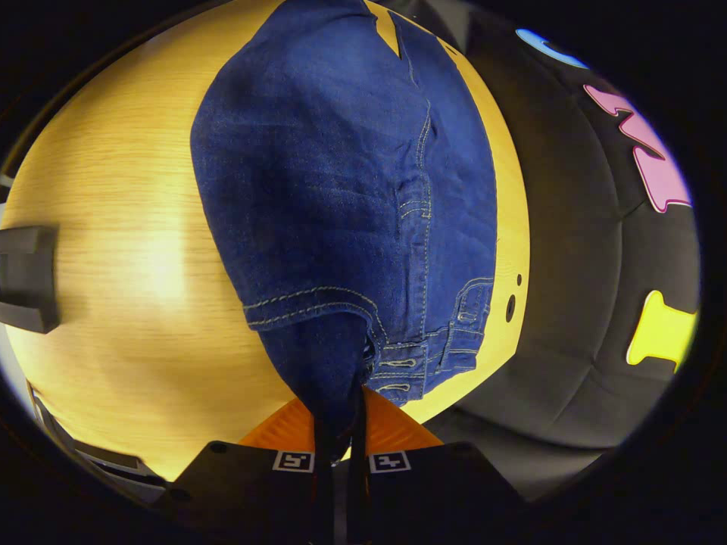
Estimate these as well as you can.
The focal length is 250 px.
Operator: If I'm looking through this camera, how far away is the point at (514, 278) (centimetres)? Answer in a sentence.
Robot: I'd say 39.1 cm.
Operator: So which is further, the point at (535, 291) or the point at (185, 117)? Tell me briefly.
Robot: The point at (535, 291).
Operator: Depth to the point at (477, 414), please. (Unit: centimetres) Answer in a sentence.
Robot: I'd say 50.4 cm.
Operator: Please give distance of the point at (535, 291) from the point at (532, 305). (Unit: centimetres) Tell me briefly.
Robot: About 3.4 cm apart.
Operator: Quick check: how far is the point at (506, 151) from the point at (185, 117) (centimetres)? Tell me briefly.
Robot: Looks like 55.9 cm.
